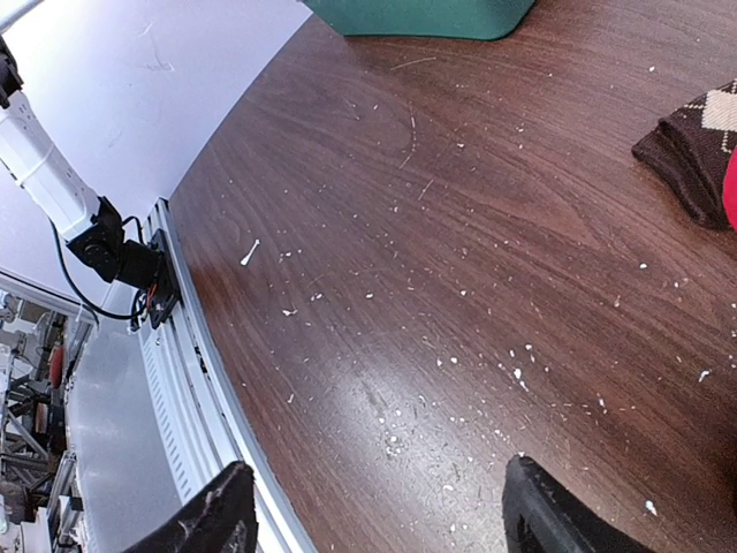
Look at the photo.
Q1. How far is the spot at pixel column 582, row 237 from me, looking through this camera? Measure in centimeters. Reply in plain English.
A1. From the lens, the spot at pixel column 582, row 237 is about 20.3 cm away.

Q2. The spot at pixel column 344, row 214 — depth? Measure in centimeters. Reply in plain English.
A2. The spot at pixel column 344, row 214 is at a depth of 32.8 cm.

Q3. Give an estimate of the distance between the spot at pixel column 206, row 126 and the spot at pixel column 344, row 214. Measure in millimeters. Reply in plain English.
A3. The spot at pixel column 344, row 214 lies at a distance from the spot at pixel column 206, row 126 of about 459 mm.

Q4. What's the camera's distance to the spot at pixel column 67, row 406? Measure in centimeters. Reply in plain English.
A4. The spot at pixel column 67, row 406 is at a depth of 69.6 cm.

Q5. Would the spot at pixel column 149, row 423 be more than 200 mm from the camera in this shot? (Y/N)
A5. Y.

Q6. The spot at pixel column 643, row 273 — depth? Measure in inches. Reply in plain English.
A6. The distance from the camera to the spot at pixel column 643, row 273 is 6.9 in.

